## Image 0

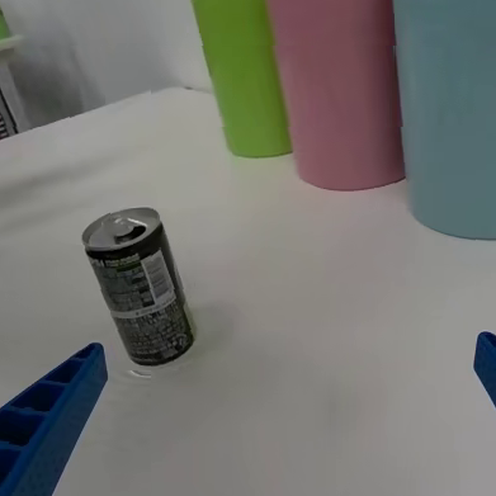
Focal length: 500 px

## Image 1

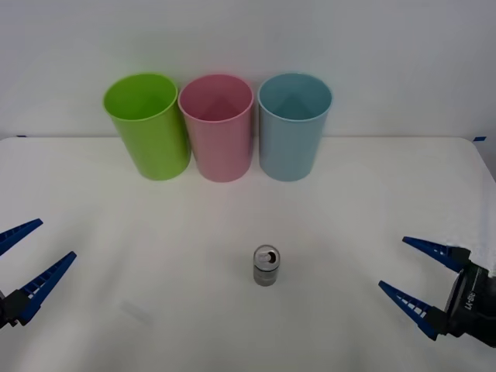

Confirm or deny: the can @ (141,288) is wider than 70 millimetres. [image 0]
No.
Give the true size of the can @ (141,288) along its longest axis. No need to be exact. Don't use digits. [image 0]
One hundred twelve millimetres.
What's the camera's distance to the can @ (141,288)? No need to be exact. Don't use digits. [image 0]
Three hundred twenty-four millimetres.
